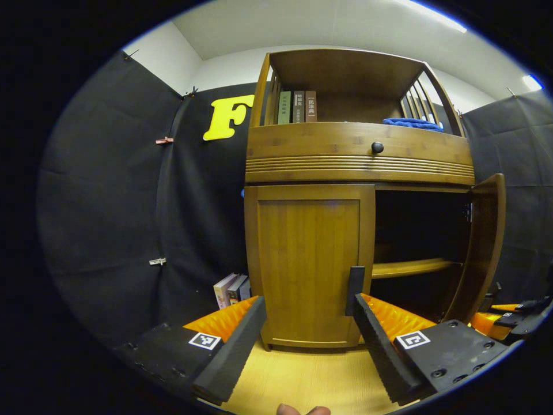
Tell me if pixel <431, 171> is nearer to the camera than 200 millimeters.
no
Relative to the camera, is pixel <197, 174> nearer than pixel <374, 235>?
no
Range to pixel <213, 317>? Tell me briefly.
Looks like 102 millimeters.
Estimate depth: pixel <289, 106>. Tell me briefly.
Looks like 608 millimeters.
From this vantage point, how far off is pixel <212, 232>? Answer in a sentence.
That's 885 millimeters.
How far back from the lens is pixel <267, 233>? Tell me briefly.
Estimated at 399 millimeters.
